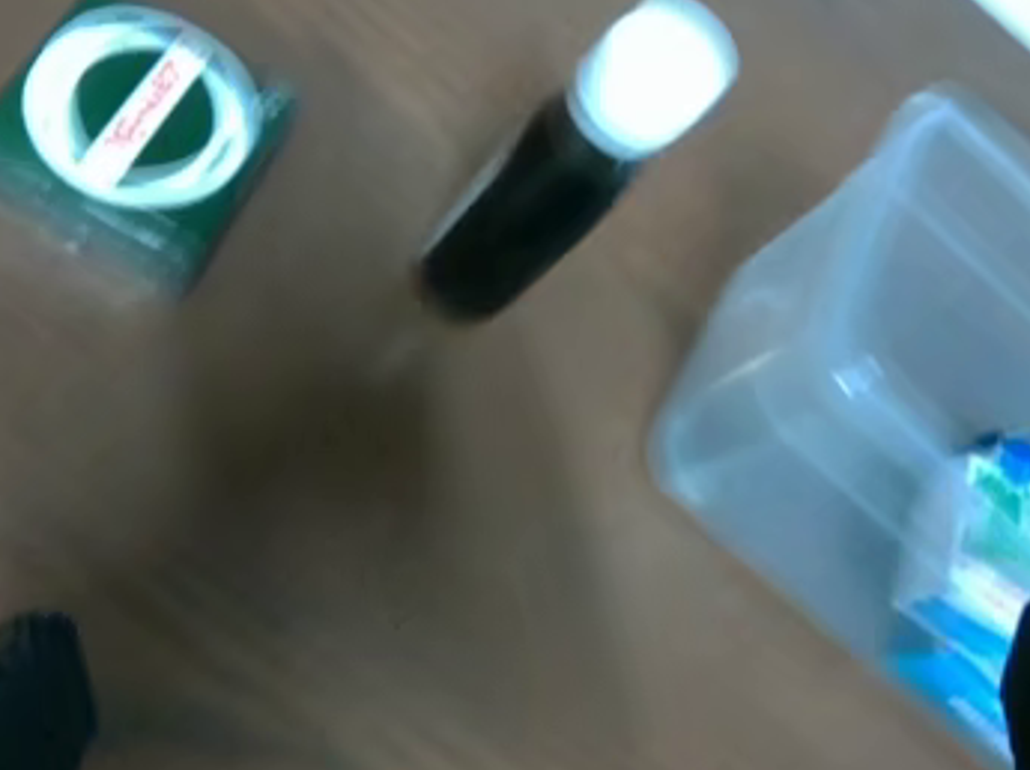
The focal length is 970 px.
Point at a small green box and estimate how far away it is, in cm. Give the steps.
Position in the image: (141, 102)
Edges: (19, 68), (240, 204)
Apparent size = sqrt((240 - 19)^2 + (204 - 68)^2) = 259 px
Physical size: about 6.4 cm
Depth = focal length * physical size / apparent size = 970 * 6.4 / 259 = 24.0 cm
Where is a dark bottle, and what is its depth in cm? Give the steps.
Position in the image: (658, 64)
Edges: (532, 118), (614, 201)
Apparent size = sqrt((614 - 532)^2 + (201 - 118)^2) = 117 px
Physical size: about 3.0 cm
Depth = focal length * physical size / apparent size = 970 * 3.0 / 117 = 24.9 cm
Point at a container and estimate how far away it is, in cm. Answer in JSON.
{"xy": [944, 317], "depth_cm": 36.1}
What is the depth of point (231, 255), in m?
0.282
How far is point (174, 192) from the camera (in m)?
0.254
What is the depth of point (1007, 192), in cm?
31.7
